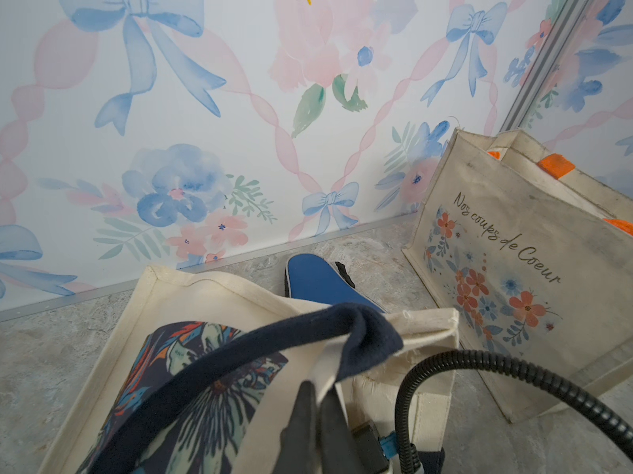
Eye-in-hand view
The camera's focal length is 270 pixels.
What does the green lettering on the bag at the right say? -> The lettering is dark, not green; it reads "Nos coups de Coeur".
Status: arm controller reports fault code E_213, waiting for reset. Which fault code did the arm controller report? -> E_213
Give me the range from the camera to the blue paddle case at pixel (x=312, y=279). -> Looks like 47 centimetres.
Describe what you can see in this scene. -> Two cream-coloured fabric bags with printed designs stand on a grey stone-like floor, and a blue item lies between them near the wall. The wall behind is covered with pastel flowers, ribbons and bows. A dark strap and a black ribbed cable curve through the foreground.
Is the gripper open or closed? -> The gripper looks closed, though its tips are partly hard to make out.
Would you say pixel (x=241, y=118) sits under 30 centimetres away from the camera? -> no
